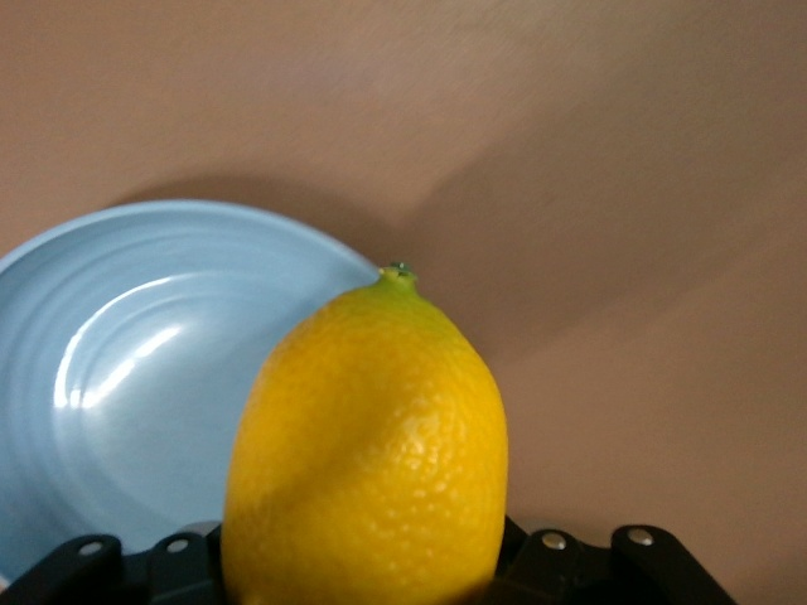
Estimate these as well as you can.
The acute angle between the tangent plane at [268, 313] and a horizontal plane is 9°.
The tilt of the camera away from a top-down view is 18°.
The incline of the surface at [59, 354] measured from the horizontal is 24°.
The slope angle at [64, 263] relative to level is 43°.
